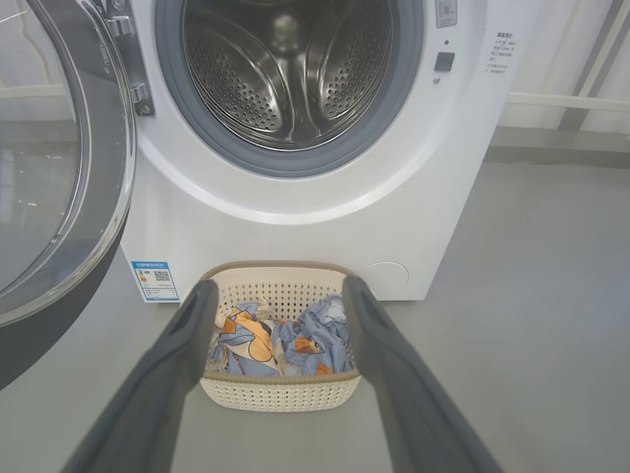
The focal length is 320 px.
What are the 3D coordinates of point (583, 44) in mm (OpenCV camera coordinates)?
(990, -709, 1201)

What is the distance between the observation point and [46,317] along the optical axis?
285 millimetres

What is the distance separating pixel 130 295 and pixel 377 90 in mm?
597

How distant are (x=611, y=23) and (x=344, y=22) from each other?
4.467 ft

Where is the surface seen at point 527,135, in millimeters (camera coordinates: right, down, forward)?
(897, -425, 1408)

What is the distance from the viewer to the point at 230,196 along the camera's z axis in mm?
497

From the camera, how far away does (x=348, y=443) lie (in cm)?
46.9

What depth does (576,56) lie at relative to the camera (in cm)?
123.1

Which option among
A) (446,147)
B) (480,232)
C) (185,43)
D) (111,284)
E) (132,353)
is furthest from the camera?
(480,232)

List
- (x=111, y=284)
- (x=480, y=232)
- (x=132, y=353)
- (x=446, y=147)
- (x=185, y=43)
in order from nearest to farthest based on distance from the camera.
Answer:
(x=185, y=43), (x=446, y=147), (x=132, y=353), (x=111, y=284), (x=480, y=232)

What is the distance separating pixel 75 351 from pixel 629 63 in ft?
6.453

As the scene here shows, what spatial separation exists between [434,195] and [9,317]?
1.676ft

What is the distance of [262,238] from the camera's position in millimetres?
537

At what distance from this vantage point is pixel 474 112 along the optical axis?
43.4 cm

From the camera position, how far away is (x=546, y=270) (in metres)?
0.795

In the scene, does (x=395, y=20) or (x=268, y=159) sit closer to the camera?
(x=395, y=20)

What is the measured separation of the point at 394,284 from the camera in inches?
24.86

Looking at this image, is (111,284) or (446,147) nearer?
(446,147)

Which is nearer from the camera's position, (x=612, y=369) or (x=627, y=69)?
(x=612, y=369)

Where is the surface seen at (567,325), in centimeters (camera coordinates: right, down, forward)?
(49.8, 17.6, 66.7)

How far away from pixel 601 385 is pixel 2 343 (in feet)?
2.708

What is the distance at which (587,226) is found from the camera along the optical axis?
96.1 cm
